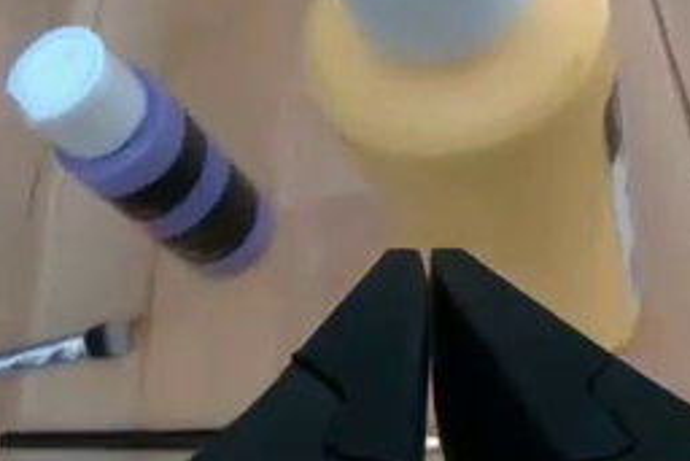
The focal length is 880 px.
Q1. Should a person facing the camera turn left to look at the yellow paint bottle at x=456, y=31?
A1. yes

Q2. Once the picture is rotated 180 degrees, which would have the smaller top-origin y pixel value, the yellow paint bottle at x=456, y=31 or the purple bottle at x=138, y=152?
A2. the purple bottle

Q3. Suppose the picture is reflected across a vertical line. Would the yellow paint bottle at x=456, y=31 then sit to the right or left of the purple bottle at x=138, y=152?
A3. left

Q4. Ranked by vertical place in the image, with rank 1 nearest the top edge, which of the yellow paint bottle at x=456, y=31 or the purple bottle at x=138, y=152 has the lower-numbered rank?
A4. the yellow paint bottle

